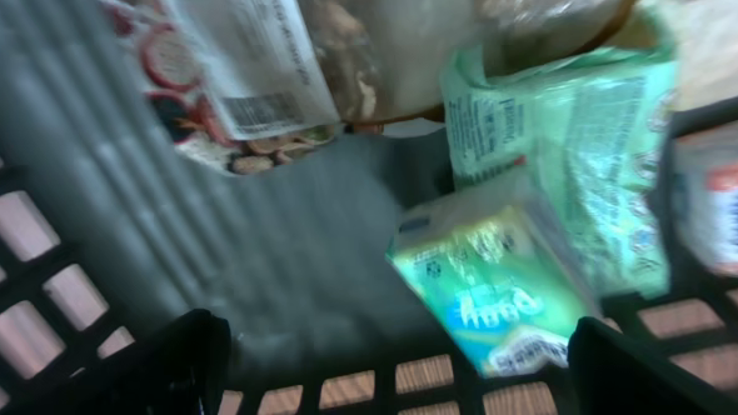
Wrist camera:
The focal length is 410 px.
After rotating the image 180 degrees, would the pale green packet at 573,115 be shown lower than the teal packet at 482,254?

Yes.

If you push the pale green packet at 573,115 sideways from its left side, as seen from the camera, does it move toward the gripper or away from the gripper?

Away from the gripper.

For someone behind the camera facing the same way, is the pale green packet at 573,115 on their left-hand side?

No.

